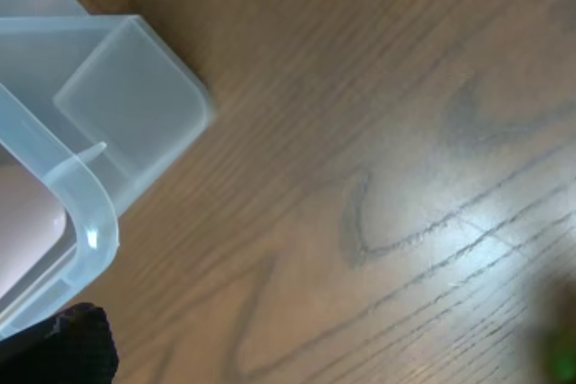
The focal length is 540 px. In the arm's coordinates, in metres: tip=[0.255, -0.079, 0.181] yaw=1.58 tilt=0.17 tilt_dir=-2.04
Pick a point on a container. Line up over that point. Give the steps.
Container: pixel (80, 95)
Where the gripper would land: (421, 96)
Error right in the picture ≈ -0.192 m
Error up in the picture ≈ -0.006 m
Picture right, in the arm's axes = (cos(yaw), sin(yaw)) = (cos(1.58), sin(1.58)) = (-0.009, 1.000)
Picture up, in the arm's axes = (-sin(yaw), cos(yaw)) = (-1.000, -0.009)
Move = error right × picture right + error up × picture up = -0.192 × (-0.009, 1.000) + (-0.006) × (-1.000, -0.009) = (0.008, -0.192) m
Target = tip + move = (0.255, -0.079) + (0.008, -0.192) = (0.263, -0.271) m
Distance to move = √(0.008² + (-0.192)²) = 0.192 m
Lined up to begin with (within 0.02 m)? 0.192 ≥ 0.02, so no
